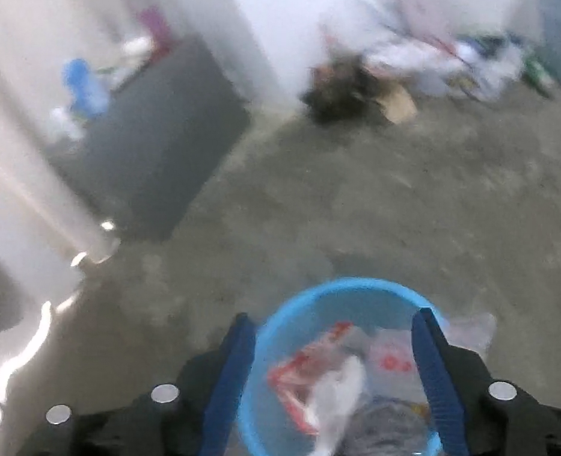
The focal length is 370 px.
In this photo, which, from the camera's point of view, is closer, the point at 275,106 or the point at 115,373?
the point at 115,373

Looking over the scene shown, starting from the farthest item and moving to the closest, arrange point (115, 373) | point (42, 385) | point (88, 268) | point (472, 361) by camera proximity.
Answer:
1. point (88, 268)
2. point (42, 385)
3. point (115, 373)
4. point (472, 361)

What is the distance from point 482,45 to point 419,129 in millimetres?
355

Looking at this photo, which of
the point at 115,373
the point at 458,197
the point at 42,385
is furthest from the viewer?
the point at 42,385

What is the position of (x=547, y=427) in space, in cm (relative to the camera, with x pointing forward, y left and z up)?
(5.6, -5.6, -4.4)

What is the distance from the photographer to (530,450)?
0.051 m

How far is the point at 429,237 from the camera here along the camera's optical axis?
655 millimetres

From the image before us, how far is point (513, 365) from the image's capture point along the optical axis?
43.5 centimetres

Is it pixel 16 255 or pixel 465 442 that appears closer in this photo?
pixel 465 442

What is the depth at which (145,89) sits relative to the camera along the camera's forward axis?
0.938 metres

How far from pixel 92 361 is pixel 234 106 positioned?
902 mm

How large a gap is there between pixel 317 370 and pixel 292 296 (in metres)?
0.294

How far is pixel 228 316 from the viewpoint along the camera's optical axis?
0.766 meters

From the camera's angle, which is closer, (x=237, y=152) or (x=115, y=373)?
(x=115, y=373)

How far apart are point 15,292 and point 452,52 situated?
157.9 cm

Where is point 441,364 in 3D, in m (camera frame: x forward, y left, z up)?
(0.087, -0.042, -0.036)

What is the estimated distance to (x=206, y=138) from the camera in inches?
44.61

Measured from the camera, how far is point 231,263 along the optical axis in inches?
34.01

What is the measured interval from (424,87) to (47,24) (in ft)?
4.010

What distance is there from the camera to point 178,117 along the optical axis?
103.8cm

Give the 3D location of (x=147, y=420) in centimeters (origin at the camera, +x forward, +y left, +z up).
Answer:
(7.1, 3.1, -4.2)

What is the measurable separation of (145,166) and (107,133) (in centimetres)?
14.9

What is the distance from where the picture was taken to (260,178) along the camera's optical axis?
104.1 cm
